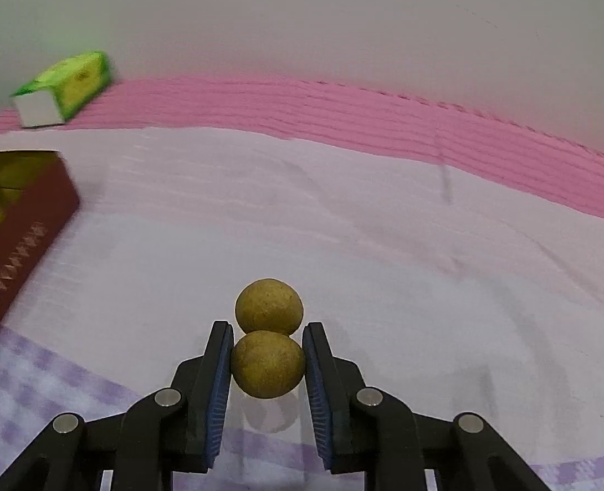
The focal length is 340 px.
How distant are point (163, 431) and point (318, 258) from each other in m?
0.166

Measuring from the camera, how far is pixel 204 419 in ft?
0.229

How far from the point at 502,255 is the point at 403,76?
10.20 inches

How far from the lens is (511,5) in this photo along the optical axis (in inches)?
10.58

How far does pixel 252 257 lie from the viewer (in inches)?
8.62

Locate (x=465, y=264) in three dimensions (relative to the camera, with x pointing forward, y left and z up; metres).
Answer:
(0.223, -0.117, -0.013)

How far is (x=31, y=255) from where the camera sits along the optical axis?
194 mm

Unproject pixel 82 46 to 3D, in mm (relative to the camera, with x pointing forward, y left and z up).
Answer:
(385, 336, 318)

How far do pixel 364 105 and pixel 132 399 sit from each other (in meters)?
0.371

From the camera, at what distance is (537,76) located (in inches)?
12.56

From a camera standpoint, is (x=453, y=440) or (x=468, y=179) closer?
(x=453, y=440)

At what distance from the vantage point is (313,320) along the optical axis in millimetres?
191

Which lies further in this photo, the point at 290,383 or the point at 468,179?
the point at 468,179

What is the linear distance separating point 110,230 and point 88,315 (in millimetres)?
76

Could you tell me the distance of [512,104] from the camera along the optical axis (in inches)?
14.04

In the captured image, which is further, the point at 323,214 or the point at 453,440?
the point at 323,214

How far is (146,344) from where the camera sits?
172 mm

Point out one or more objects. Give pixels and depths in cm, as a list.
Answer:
- small round brown-green fruit [267,365]: 10.1 cm
- box [68,90]: 34.7 cm
- open gold tin [9,257]: 17.1 cm
